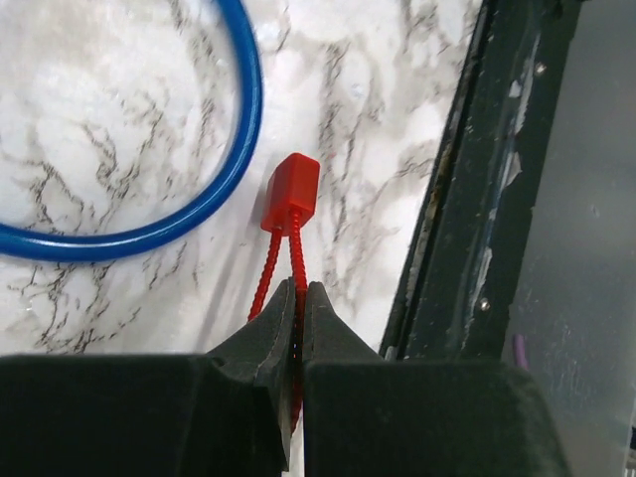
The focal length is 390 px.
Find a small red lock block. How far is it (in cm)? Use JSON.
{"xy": [292, 188], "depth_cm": 18.3}
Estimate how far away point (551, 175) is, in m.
0.404
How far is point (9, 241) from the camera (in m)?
0.154
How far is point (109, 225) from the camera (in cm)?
18.2
